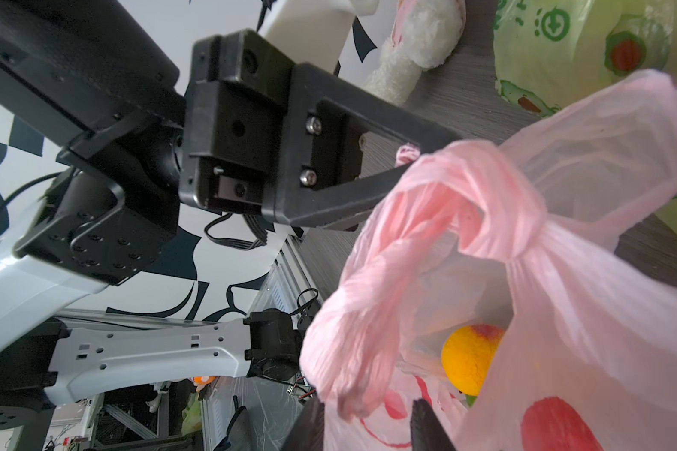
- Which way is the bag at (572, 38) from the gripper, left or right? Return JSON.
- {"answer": "right"}
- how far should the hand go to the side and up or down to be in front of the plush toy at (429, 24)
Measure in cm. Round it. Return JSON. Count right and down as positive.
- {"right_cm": 6, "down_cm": -15}
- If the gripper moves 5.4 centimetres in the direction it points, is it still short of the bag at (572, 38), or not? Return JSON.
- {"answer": true}
